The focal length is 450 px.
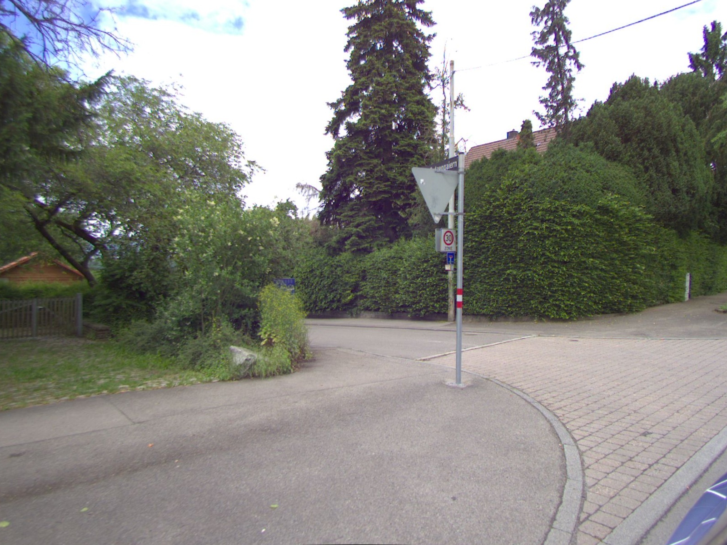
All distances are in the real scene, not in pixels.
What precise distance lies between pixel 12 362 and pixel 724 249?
27.6 metres

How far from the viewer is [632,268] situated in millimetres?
14763

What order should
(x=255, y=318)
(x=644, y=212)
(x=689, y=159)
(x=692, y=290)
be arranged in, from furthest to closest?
(x=692, y=290) > (x=689, y=159) > (x=644, y=212) > (x=255, y=318)

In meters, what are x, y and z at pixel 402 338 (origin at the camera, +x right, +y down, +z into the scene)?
(1.12, 1.83, 12.99)

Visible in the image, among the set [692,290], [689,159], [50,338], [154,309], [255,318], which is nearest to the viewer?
[255,318]

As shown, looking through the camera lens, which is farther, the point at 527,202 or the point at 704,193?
the point at 704,193

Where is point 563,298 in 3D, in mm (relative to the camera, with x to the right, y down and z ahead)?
(6425, 796, 14595)

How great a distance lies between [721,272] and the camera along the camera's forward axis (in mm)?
21441

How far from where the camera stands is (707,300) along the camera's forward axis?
17.5 metres

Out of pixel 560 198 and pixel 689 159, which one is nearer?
pixel 560 198

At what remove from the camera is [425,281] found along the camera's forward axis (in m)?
17.6

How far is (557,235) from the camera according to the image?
1450cm

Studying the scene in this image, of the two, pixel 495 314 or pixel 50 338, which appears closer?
pixel 50 338

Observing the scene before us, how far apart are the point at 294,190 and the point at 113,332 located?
43.1 feet

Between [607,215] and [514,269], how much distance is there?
10.7 feet

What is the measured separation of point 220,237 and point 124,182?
6.15m

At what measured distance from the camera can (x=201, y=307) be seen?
8484mm

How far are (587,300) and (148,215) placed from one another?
13171 mm

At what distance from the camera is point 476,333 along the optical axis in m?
13.4

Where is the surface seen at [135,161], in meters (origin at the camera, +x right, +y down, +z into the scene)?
(-6.87, -3.21, 13.50)

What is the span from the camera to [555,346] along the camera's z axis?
1011 cm

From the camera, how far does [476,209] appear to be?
16.0 meters

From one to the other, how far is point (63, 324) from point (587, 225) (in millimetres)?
16248
